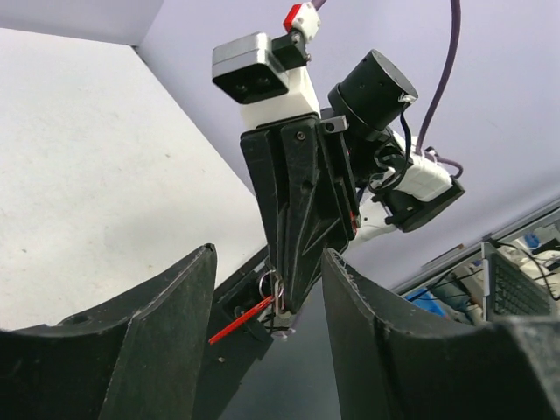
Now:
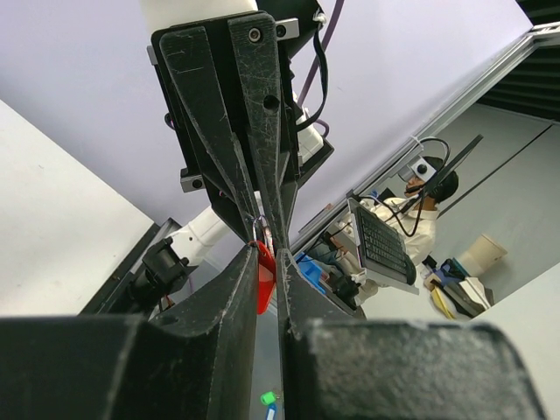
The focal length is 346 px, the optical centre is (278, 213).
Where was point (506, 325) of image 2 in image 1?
out of view
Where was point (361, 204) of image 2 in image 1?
[500, 251]
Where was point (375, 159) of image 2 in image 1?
[526, 204]
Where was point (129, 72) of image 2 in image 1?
hidden
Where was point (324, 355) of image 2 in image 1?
on the gripper
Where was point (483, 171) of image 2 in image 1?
out of view
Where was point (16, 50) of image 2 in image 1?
[204, 77]
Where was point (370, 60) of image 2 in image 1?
[536, 94]
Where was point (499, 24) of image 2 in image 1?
out of view
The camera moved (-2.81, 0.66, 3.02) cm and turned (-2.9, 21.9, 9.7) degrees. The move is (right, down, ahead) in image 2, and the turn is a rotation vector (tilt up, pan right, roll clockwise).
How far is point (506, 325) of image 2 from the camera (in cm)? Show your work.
Same point in image 1: out of view, so can't triangulate
Estimated depth ~ 216.0 cm
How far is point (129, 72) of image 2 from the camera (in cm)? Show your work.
Same point in image 1: hidden, so can't triangulate
Estimated depth ~ 77.9 cm
